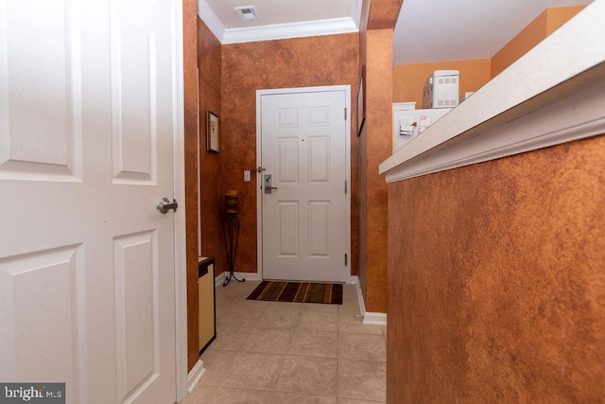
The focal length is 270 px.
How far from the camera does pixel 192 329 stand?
1.35m

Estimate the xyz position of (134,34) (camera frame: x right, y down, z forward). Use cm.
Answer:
(-62, -61, 98)

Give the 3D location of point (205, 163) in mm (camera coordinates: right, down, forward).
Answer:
(-977, -391, 2686)

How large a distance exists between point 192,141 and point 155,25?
0.49 meters

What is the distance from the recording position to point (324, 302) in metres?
2.41

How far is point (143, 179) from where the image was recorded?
104cm

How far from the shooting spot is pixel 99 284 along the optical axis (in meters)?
0.85

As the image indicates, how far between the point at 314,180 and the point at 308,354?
1.80 meters

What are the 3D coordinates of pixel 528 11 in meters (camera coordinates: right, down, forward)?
(2.20, -1.85, 2.59)

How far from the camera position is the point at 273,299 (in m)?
2.49

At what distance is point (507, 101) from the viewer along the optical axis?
0.28 meters

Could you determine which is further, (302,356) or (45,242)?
(302,356)

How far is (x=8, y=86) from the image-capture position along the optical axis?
617mm

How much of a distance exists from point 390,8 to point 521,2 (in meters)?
1.66

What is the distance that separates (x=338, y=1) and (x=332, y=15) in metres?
0.21

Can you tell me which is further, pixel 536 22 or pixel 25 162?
pixel 536 22

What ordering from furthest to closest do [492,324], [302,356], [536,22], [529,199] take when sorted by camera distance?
[536,22] → [302,356] → [492,324] → [529,199]

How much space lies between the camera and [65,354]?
0.74m

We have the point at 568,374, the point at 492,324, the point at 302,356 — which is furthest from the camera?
the point at 302,356

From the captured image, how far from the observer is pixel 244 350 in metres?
1.66

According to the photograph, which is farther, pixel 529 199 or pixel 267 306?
pixel 267 306

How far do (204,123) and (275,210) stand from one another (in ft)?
3.85

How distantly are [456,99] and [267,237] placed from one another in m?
2.34
